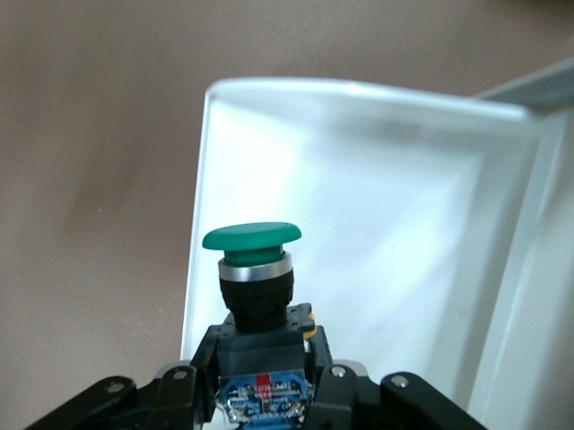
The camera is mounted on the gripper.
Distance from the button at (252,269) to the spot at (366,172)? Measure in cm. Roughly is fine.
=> 18 centimetres
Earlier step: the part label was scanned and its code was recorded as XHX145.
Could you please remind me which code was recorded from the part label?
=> XHX145
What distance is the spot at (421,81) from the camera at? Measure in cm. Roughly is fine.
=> 29 centimetres
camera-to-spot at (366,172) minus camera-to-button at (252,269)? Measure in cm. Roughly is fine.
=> 15 centimetres
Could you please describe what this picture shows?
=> A black gripper is at a green-topped push button with a black body and a blue part below, in front of a white tray or bin on a brownish surface.
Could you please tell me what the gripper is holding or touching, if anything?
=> A green-topped push button
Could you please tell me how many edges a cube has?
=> A cube has 12 edges.
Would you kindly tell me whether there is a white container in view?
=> Yes, there is.
